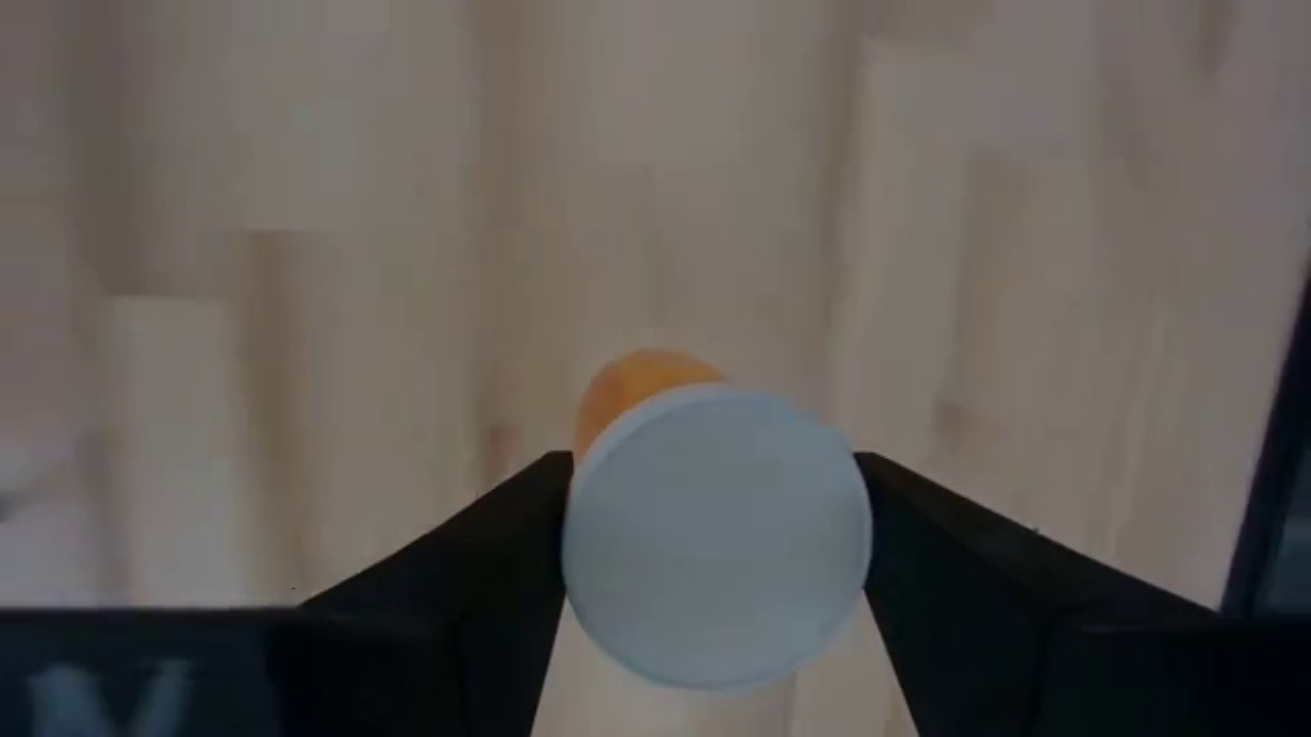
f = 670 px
In this image, is the white cap at (717,521) narrower than 2 cm? Answer yes or no.
no
Estimate how far from the lens the white cap at (717,521) is. [cm] A rough figure will do. Number only.
9
